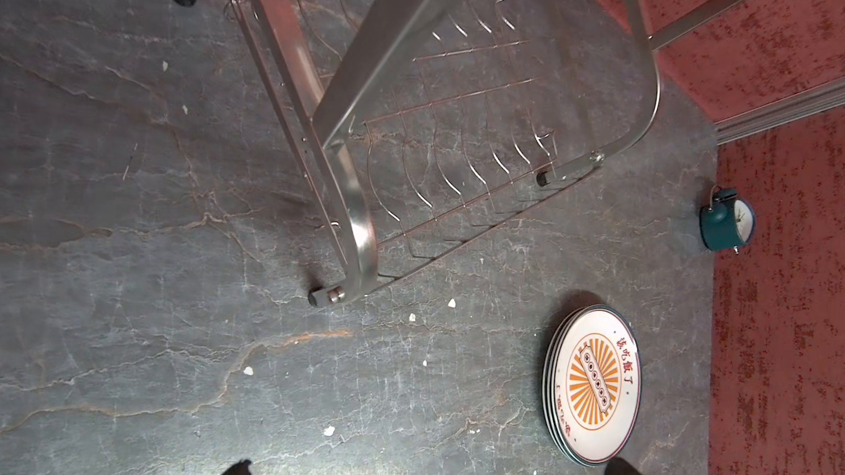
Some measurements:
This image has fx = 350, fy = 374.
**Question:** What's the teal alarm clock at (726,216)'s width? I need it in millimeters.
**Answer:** 97 mm, roughly.

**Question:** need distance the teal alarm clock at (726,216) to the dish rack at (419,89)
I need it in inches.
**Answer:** That's roughly 23.6 in.

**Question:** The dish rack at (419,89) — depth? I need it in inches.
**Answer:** 14.1 in, roughly.

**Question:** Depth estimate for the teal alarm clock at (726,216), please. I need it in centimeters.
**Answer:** The camera is 62.1 cm from the teal alarm clock at (726,216).

